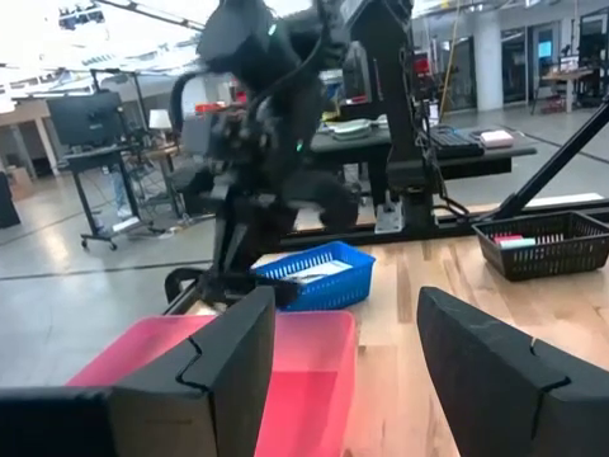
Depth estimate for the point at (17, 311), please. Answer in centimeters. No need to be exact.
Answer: 258
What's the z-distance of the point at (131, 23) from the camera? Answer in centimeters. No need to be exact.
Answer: 404
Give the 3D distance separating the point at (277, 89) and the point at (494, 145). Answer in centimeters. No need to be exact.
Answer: 102
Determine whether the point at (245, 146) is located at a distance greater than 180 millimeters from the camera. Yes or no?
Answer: yes
